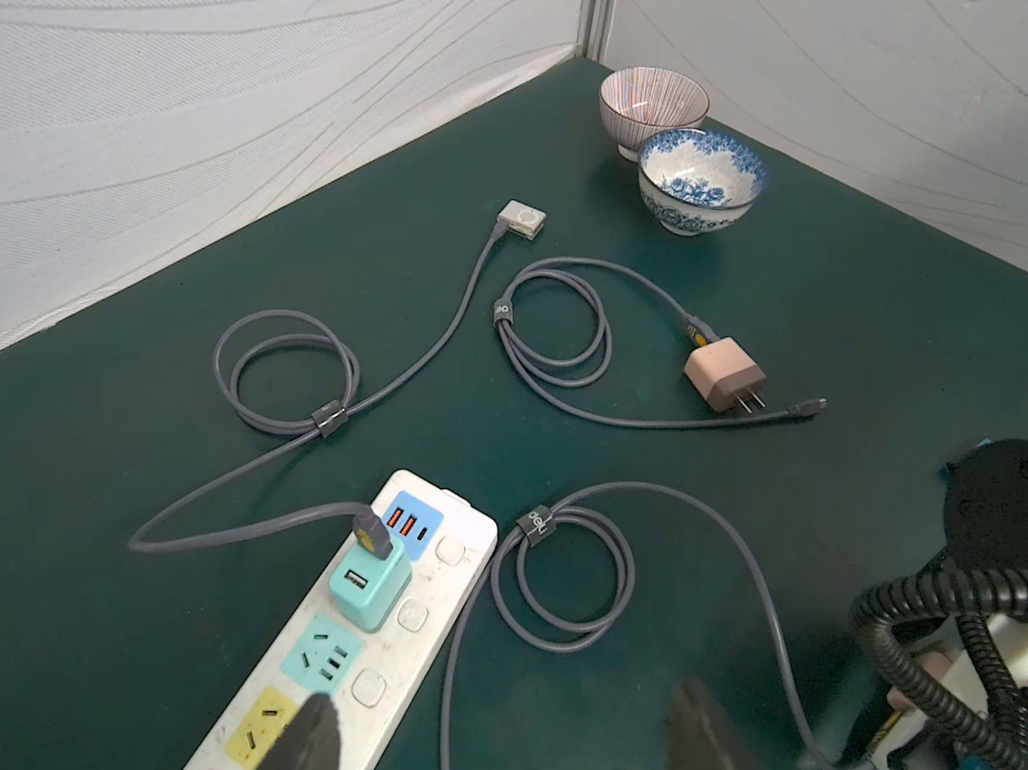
The range from the camera to the white power strip @ (324, 652) is 31 cm.
Edge to edge, the plug @ (728, 379) spans 5 cm.
The camera is separated from the plug @ (728, 379) by 42 cm.
